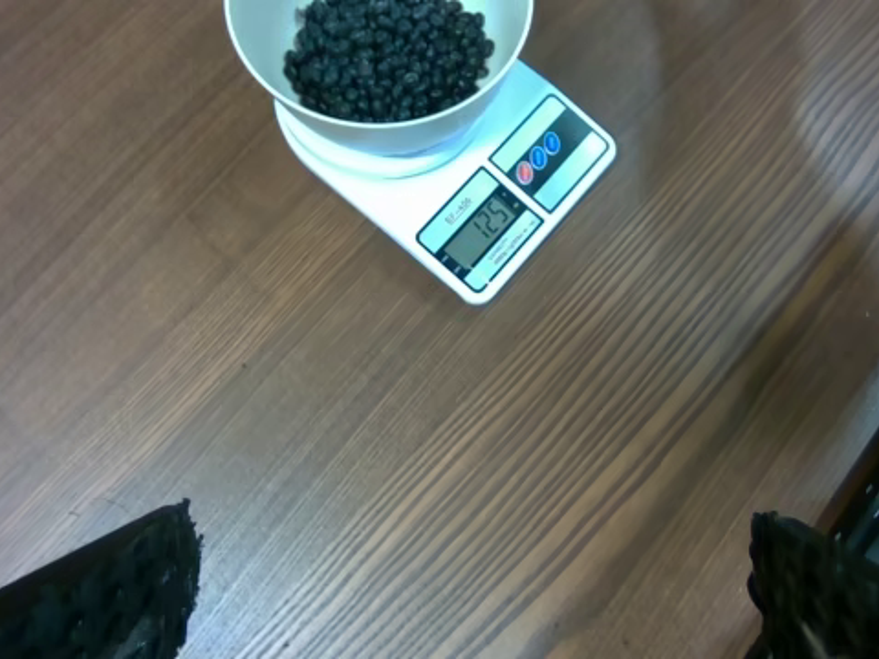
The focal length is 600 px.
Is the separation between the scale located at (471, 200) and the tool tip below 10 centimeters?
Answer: no
